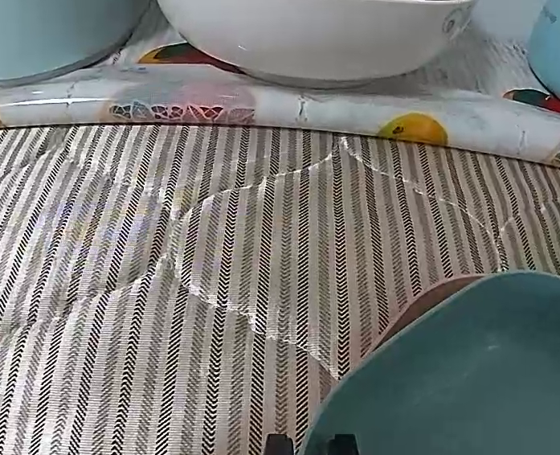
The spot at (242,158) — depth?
Estimated at 24.4 centimetres.
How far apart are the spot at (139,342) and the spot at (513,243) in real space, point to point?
approx 17.6 centimetres
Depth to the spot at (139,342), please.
17.6 centimetres.
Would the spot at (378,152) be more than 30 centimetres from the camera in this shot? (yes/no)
no
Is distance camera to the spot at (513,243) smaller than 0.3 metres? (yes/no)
yes
